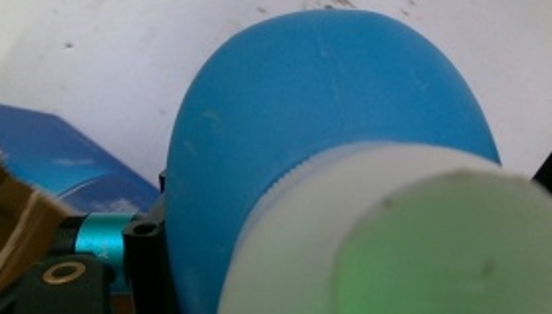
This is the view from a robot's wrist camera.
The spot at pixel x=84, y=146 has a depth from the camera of 36.2 centimeters.
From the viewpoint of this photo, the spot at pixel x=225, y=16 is 39.0 centimeters away.
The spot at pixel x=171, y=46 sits 39.2 centimeters from the camera.
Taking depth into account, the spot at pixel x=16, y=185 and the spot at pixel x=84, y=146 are 9.0 centimeters apart.
